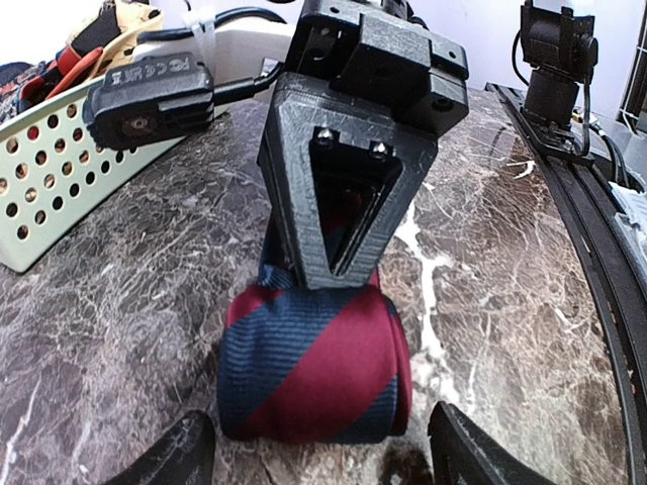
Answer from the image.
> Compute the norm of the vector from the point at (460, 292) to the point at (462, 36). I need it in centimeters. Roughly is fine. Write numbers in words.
fifty-five centimetres
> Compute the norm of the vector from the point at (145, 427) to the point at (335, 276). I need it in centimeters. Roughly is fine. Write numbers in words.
nine centimetres
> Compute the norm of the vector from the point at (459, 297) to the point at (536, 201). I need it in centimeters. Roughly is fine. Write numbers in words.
thirteen centimetres
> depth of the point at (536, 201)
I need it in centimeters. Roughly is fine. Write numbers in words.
twenty-two centimetres
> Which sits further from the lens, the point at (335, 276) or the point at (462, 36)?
the point at (462, 36)
